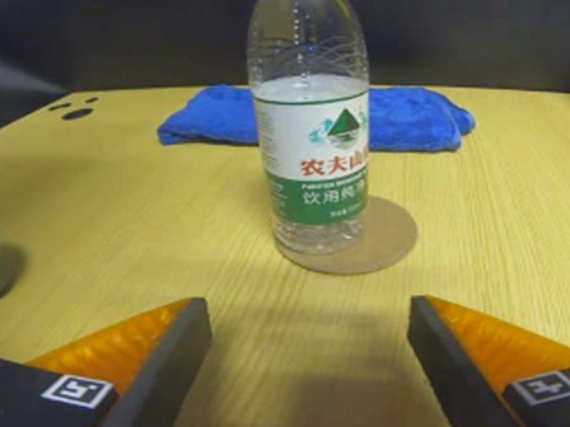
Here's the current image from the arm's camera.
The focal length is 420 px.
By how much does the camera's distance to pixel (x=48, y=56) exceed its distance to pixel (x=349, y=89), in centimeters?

45.8

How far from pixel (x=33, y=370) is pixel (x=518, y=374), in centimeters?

12.2

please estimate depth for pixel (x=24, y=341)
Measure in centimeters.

20.9

